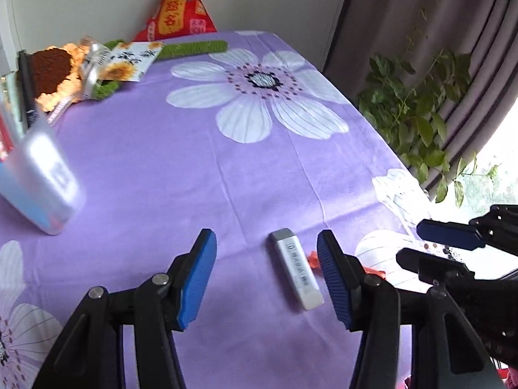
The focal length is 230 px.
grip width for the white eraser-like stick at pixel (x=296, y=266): 1.7 cm
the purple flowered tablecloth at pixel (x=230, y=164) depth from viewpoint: 20.9 cm
